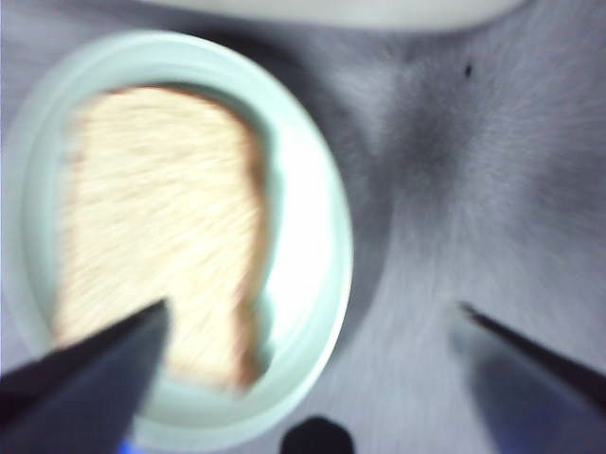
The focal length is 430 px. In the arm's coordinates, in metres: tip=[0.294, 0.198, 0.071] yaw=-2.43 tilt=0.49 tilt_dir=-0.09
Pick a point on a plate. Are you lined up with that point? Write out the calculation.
Plate: at (301, 302)
Spot straight below the gripper: (348, 285)
Error right in the image ≈ -0.027 m
Error up in the image ≈ -0.013 m
Image right, in the arm's axes = (cos(yaw), sin(yaw)) = (cos(-2.43), sin(-2.43)) = (-0.757, -0.653)
Image up, in the arm's axes = (-sin(yaw), cos(yaw)) = (0.653, -0.757)
Move = error right × image right + error up × image up = -0.027 × (-0.757, -0.653) + (-0.013) × (0.653, -0.757) = (0.012, 0.027) m
New position = tip + move = (0.294, 0.198) + (0.012, 0.027) = (0.306, 0.225) m
Distance to move = √(0.012² + 0.027²) = 0.030 m
Lined up (within 0.02 m)? 0.030 ≥ 0.02, so no
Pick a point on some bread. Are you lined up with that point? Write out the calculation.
Bread: at (163, 213)
Spot straight below the gripper: (348, 285)
Error right in the image ≈ -0.086 m
Error up in the image ≈ 0.028 m
Image right, in the arm's axes = (cos(yaw), sin(yaw)) = (cos(-2.43), sin(-2.43)) = (-0.757, -0.653)
Image up, in the arm's axes = (-sin(yaw), cos(yaw)) = (0.653, -0.757)
Move = error right × image right + error up × image up = -0.086 × (-0.757, -0.653) + 0.028 × (0.653, -0.757) = (0.083, 0.035) m
New position = tip + move = (0.294, 0.198) + (0.083, 0.035) = (0.377, 0.233) m
Distance to move = √(0.083² + 0.035²) = 0.090 m
Lined up (within 0.02 m)? 0.090 ≥ 0.02, so no
